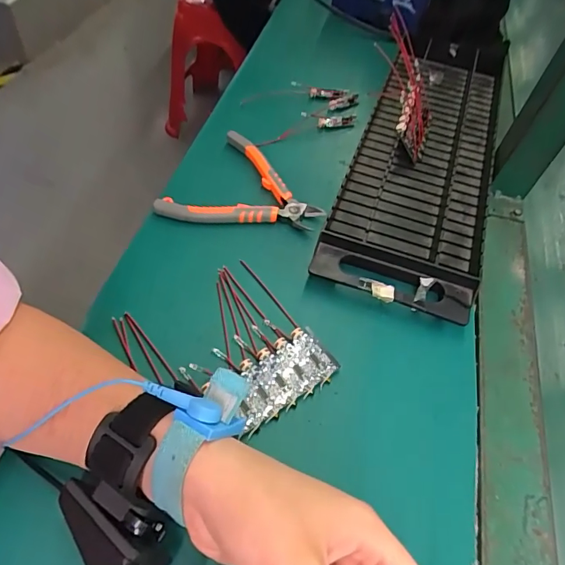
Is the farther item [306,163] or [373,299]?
[306,163]

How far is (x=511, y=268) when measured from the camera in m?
0.409

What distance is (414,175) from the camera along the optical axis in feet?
1.549

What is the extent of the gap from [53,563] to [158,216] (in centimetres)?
27.9

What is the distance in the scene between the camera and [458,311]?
0.361 m

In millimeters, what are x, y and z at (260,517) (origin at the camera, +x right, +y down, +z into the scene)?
(-9, 95, 182)

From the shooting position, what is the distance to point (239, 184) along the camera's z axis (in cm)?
45.5

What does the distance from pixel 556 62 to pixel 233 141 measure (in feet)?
0.983

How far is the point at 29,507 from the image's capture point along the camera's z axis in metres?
0.270

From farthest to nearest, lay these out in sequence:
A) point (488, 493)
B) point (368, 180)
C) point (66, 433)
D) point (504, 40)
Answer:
point (504, 40) > point (368, 180) > point (488, 493) > point (66, 433)

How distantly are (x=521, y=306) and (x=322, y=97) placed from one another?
316mm

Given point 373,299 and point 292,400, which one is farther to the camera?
point 373,299

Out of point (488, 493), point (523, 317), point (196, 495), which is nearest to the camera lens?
point (196, 495)

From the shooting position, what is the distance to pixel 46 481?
0.275 meters

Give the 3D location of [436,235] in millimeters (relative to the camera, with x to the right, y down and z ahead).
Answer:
(144, -44, 422)

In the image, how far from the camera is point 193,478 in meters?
0.198

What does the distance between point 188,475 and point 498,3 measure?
2.133ft

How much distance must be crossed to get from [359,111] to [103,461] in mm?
469

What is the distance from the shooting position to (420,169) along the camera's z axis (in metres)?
0.476

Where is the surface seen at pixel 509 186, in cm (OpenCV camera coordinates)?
(22.6, -9.6, 44.8)

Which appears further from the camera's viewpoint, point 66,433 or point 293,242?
point 293,242

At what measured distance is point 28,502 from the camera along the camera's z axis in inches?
10.68

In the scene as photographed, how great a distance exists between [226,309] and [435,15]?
1.615ft
